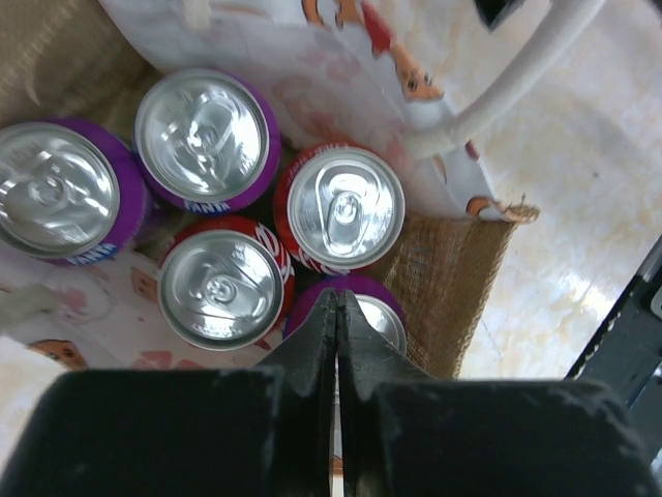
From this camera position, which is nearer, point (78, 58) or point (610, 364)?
point (78, 58)

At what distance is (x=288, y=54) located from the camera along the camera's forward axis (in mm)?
189

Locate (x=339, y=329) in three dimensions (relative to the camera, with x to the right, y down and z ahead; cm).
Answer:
(0.1, 2.1, 10.5)

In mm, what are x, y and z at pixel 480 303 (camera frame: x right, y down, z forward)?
(59, 22, 164)

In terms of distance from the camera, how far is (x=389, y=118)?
7.39 inches

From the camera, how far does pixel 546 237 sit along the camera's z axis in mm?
329

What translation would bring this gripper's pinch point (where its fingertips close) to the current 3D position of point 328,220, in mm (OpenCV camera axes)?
(-5, -32, 35)

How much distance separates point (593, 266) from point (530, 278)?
0.194ft

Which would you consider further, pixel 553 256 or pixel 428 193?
pixel 553 256

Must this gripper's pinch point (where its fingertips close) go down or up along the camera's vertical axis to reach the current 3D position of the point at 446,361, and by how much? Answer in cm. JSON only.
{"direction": "down", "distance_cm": 3.0}

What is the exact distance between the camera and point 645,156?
0.334 m

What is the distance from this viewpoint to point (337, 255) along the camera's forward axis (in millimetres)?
188

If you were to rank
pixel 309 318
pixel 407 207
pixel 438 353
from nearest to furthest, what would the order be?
1. pixel 309 318
2. pixel 438 353
3. pixel 407 207

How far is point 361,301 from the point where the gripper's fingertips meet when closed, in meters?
0.045

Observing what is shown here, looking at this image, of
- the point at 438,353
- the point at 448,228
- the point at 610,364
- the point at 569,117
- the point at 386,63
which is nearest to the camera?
the point at 386,63

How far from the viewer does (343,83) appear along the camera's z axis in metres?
0.198

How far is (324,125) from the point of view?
0.250m

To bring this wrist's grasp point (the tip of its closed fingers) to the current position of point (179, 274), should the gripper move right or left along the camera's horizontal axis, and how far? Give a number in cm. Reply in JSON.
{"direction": "left", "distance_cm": 7.0}

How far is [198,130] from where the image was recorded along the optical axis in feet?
0.563

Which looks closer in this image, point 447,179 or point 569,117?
point 447,179

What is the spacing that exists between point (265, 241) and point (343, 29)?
96 millimetres

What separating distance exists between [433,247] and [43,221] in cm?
18.2

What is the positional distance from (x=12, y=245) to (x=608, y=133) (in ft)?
1.315

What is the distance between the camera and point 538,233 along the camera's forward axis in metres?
0.327

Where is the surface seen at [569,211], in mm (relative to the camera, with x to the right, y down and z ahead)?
(191, -31, 329)

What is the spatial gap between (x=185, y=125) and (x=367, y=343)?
12.8 centimetres

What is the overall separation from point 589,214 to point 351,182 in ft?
0.824
